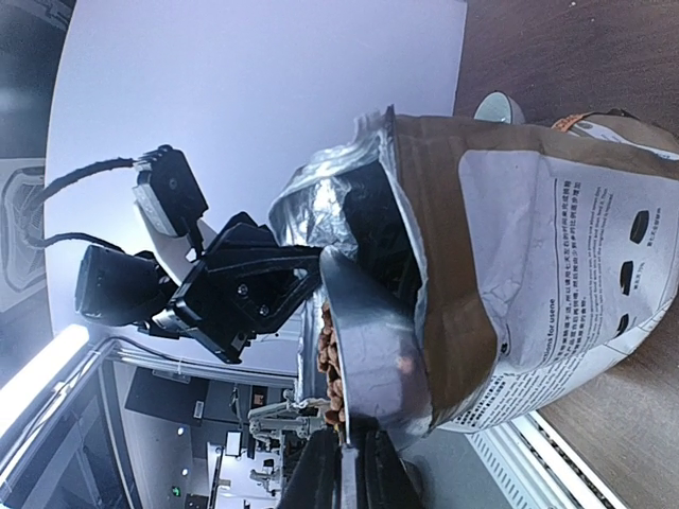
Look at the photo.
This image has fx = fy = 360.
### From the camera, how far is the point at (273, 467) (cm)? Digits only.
353.3

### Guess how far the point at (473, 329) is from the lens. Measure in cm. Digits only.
11.6

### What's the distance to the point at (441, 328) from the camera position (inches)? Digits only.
4.3

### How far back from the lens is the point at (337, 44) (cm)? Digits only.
69.4

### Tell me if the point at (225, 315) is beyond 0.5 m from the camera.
no

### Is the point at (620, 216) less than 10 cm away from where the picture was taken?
no

